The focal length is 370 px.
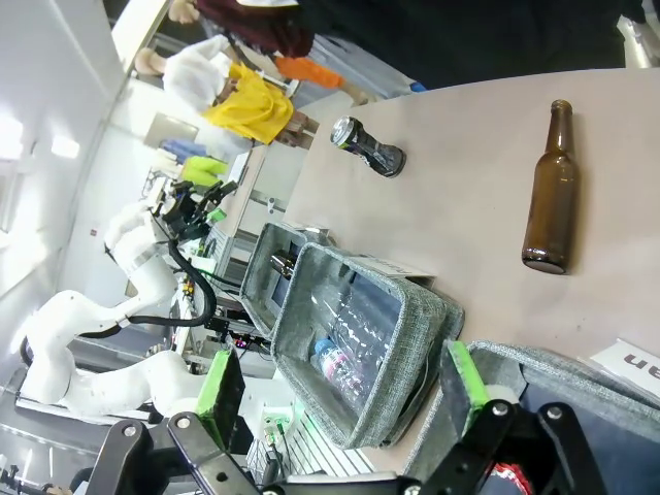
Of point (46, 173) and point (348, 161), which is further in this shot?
point (46, 173)

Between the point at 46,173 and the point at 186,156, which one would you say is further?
the point at 186,156

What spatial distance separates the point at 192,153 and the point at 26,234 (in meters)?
2.95

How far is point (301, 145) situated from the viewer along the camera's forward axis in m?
2.50

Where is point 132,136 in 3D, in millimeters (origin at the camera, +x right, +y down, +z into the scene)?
(-2789, -1653, 4585)

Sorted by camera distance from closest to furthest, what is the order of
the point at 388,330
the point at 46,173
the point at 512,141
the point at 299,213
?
the point at 512,141 → the point at 388,330 → the point at 299,213 → the point at 46,173

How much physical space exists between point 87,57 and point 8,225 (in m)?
1.87

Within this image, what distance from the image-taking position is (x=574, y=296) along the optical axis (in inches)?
12.55

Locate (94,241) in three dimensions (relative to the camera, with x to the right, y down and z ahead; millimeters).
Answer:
(-3228, -169, 4412)

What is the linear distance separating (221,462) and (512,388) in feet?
1.09

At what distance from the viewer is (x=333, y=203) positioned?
837 mm

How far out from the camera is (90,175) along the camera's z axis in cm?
429.5

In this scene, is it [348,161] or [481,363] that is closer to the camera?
[481,363]

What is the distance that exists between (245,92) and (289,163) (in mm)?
581

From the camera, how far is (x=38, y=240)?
3090 mm

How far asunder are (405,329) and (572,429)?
303 mm

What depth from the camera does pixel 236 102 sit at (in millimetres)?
2260

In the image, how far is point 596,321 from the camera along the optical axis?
0.955 ft

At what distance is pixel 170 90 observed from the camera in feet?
6.74

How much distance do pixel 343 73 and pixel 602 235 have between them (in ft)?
6.39

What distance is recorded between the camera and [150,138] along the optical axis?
15.692ft

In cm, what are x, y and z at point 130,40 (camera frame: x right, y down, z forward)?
(-258.9, -275.8, 379.7)

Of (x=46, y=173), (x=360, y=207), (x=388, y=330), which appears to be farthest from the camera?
(x=46, y=173)
